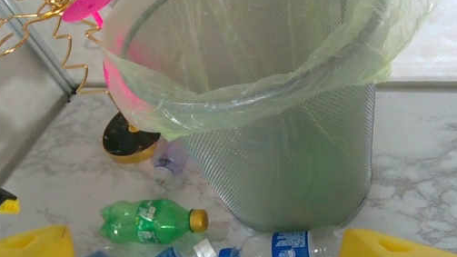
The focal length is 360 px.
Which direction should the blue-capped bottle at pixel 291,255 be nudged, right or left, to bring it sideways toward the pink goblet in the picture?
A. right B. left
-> B
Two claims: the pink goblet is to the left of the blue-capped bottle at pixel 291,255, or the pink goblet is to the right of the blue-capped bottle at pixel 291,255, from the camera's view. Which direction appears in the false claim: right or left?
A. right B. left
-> A
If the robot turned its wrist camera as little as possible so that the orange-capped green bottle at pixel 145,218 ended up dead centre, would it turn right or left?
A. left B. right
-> A
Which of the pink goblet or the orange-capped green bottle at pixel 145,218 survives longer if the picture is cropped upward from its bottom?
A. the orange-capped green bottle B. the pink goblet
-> B
